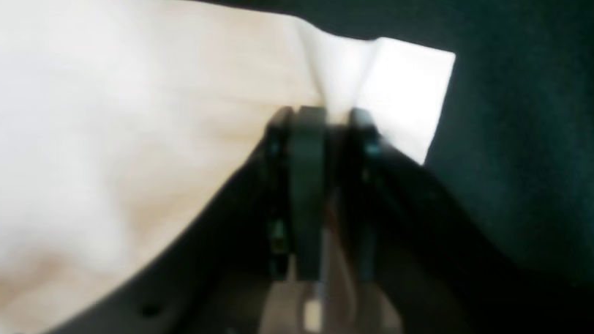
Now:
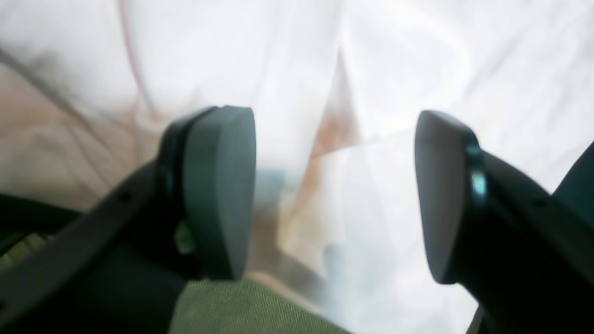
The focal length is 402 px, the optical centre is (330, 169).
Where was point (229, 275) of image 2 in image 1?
on the gripper
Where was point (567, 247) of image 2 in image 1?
on the gripper
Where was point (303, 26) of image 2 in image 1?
out of view
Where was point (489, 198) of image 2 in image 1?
on the gripper
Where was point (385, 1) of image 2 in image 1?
out of view
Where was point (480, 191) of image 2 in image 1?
on the gripper
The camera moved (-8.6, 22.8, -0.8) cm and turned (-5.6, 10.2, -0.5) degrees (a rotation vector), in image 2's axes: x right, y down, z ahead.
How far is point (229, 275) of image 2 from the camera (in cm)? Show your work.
In image 1: it moves with the camera, so can't triangulate
Depth by eye ~ 9.6 cm
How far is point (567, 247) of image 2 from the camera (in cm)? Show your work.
In image 1: it moves with the camera, so can't triangulate
Depth by eye ~ 6.6 cm
